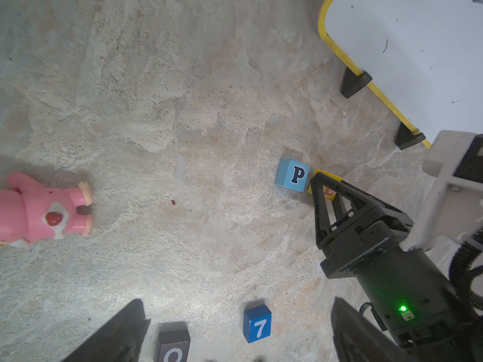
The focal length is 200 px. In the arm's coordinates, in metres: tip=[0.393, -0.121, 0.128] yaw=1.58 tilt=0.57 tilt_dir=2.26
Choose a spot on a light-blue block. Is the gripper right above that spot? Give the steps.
Light-blue block: pixel (291, 175)
Going straight down, the gripper lands at: (187, 232)
Offset right in the image ≈ 0.104 m
Offset up in the image ≈ 0.050 m
Image right, in the arm's axes = (cos(yaw), sin(yaw)) = (cos(1.58), sin(1.58)) = (-0.009, 1.000)
Image up, in the arm's axes = (-sin(yaw), cos(yaw)) = (-1.000, -0.009)
Move = offset right * image right + offset up * image up = 0.104 * (-0.009, 1.000) + 0.050 * (-1.000, -0.009) = (-0.051, 0.104) m
Target = tip + move = (0.393, -0.121) + (-0.051, 0.104) = (0.342, -0.017) m
Distance to move = sqrt((-0.051)^2 + 0.104^2) = 0.116 m
Lined up (within 0.02 m)? 0.116 >= 0.02, so no
